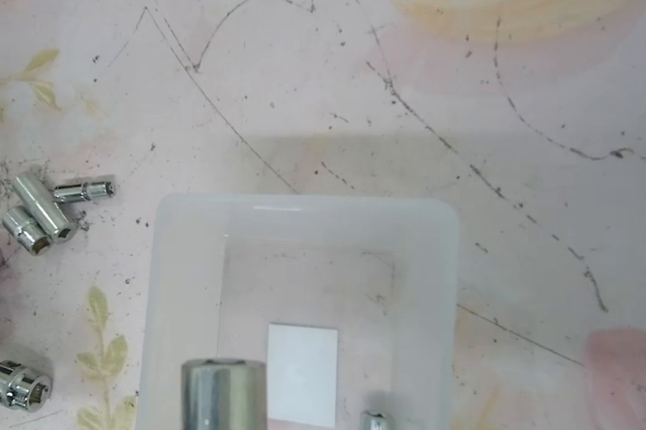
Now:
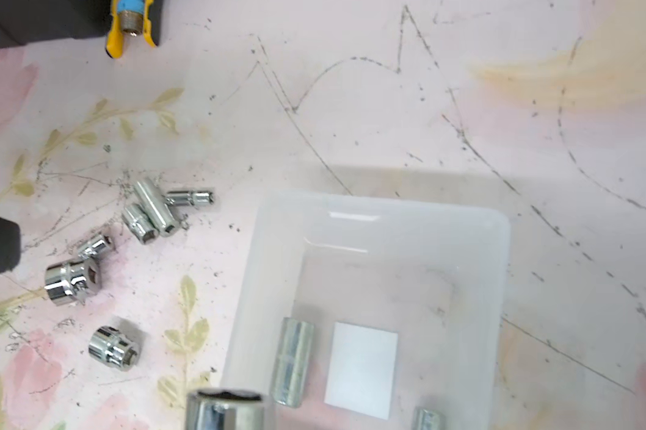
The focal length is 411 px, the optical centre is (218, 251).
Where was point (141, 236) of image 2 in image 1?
[30, 247]
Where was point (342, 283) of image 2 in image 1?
[272, 277]
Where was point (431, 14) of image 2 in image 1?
out of view
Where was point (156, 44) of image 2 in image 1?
out of view
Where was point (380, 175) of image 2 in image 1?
[302, 143]
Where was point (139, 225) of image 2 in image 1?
[26, 233]
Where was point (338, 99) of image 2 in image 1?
[246, 51]
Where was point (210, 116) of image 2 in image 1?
[97, 84]
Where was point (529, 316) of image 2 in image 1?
[474, 294]
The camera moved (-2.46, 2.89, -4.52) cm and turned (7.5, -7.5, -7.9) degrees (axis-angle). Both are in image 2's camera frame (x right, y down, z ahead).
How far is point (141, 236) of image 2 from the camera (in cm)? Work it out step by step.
Same point in image 1: (30, 247)
Lens distortion: small
Without the rotation = (30, 247) rotated by (-7.5, 7.5, 7.9) degrees = (90, 279)
Shift in x = 90 − 141 = -51 px
Pixels from centre = 90 − 218 = -128 px
Depth = (focal length × move right − pixels from centre × move ahead) ÷ shift = (411 × (-2.46) − (-128) × (-4.52)) ÷ (-51) = (-1011.06 − 578.56) ÷ (-51) = -1589.62 ÷ (-51) = 31.2 cm
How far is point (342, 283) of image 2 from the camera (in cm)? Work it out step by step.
Same point in image 1: (272, 277)
Lens distortion: small
Without the rotation = (272, 277) rotated by (-7.5, 7.5, 7.9) degrees = (321, 344)
Shift in y = 344 − 283 = 61 px
Pixels from centre = 344 − 251 = 93 px
Depth = (focal length × move down − pixels from centre × move ahead) ÷ shift = (411 × 2.89 − 93 × (-4.52)) ÷ 61 = (1187.79 − (-420.36)) ÷ 61 = 1608.15 ÷ 61 = 26.4 cm
